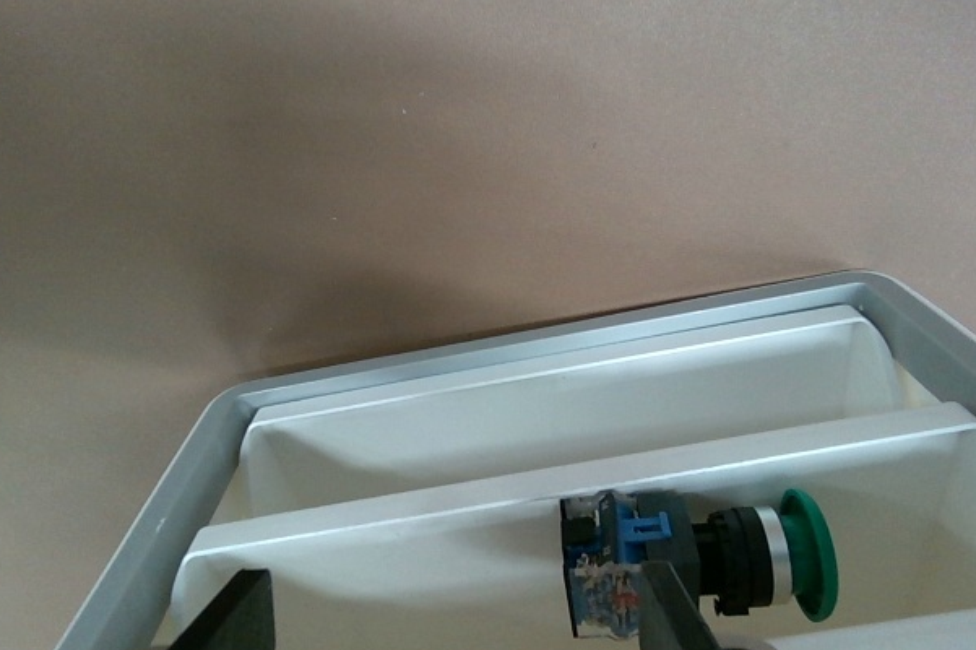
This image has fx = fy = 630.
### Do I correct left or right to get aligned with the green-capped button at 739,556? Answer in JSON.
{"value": "right"}

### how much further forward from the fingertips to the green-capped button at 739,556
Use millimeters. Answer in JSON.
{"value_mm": 12}

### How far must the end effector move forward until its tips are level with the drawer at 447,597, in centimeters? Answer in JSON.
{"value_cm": 4.4}

